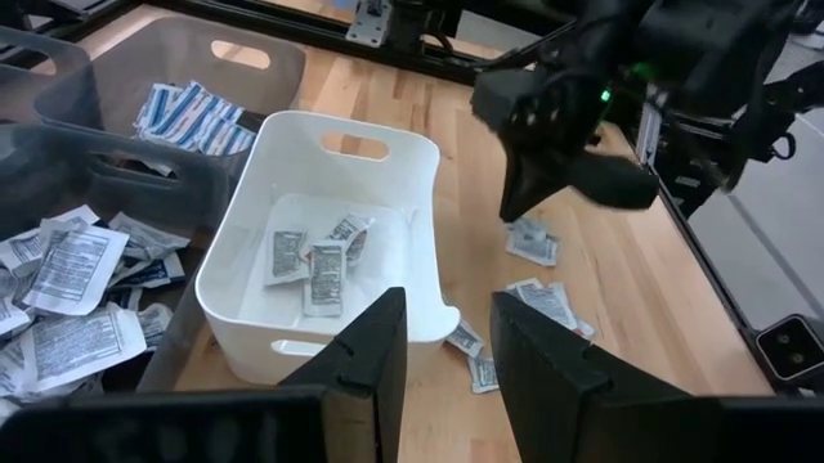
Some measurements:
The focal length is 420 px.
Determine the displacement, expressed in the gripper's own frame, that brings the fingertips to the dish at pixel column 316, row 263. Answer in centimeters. In the tool frame, the offset from the fingertips to the dish at pixel column 316, row 263 is 8.6 centimeters left, 7.1 centimeters down and 19.3 centimeters forward.
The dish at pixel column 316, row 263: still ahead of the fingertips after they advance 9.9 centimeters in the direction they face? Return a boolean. True
